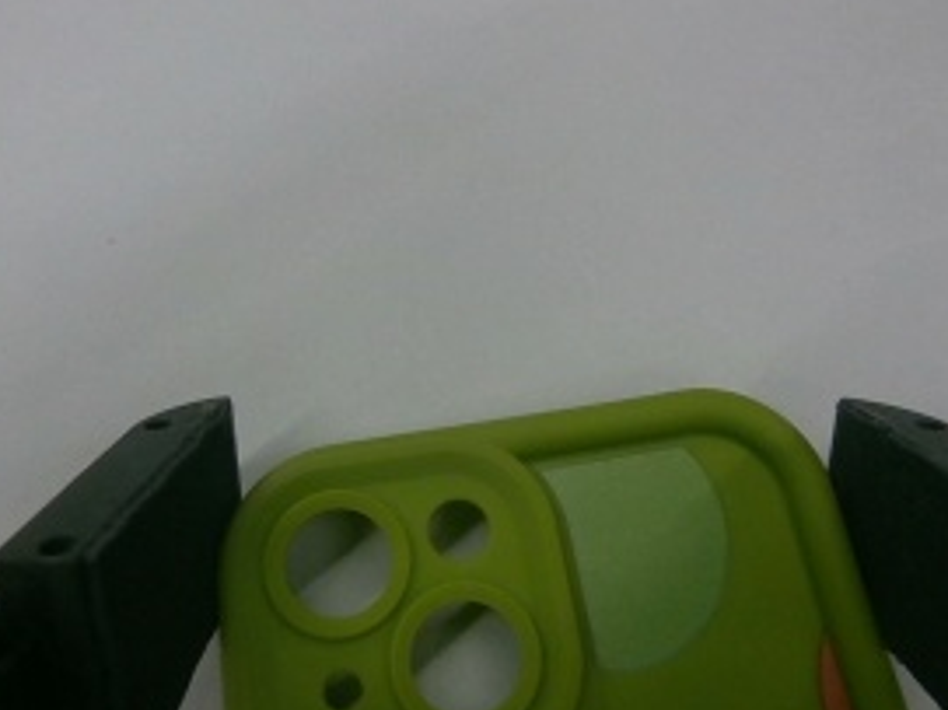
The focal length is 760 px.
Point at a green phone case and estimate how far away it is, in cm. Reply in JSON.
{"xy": [547, 617], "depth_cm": 8.2}
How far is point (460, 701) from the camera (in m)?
0.08
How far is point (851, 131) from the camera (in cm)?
13.3
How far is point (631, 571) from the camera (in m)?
0.09
